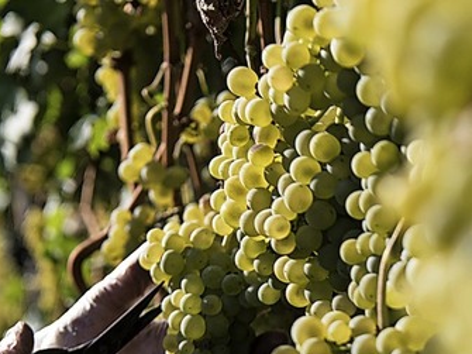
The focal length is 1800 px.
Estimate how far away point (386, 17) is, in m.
0.766
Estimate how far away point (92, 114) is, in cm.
200.9
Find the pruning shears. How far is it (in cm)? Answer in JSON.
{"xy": [96, 351], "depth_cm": 136.6}
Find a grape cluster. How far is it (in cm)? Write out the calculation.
Position in the image: (144, 210)
Opposite edges: (113, 263), (154, 148)
Size in the image = sqrt((154 - 113)^2 + (263 - 148)^2) = 122 px
True size ≈ 10.5 cm
Depth = focal length * true size / size in the image = 1800 * 10.5 / 122 = 154.9 cm
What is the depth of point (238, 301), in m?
1.242
